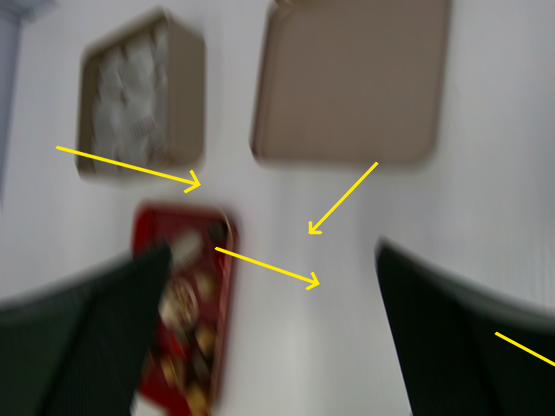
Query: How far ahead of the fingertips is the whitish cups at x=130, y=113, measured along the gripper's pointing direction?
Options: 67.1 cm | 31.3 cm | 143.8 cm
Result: 31.3 cm
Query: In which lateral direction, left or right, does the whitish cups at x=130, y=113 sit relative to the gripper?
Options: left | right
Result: left
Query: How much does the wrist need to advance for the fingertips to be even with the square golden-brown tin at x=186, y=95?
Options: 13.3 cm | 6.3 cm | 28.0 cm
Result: 28.0 cm
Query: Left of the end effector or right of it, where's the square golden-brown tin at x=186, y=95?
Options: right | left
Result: left
